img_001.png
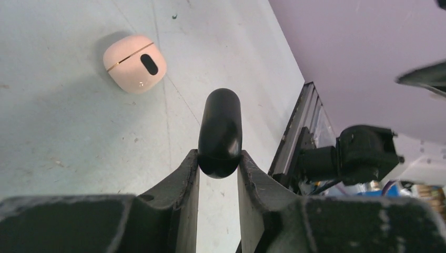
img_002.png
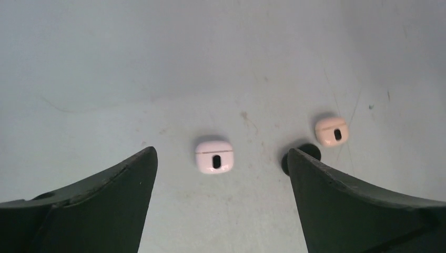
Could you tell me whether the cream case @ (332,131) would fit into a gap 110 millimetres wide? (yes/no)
yes
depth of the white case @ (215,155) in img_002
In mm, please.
308 millimetres
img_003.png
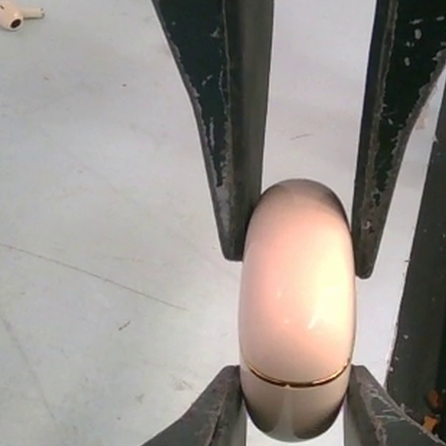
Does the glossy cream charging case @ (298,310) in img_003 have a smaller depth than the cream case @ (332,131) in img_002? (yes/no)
yes
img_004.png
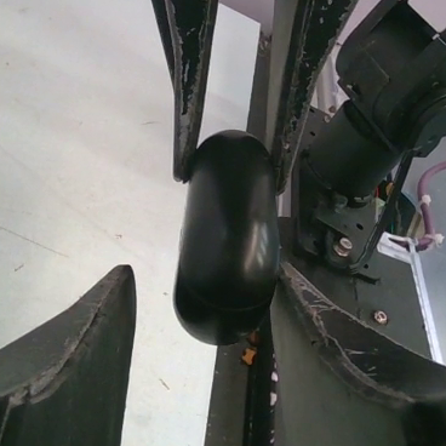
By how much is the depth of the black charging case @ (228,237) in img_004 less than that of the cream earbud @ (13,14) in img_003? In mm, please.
257 millimetres
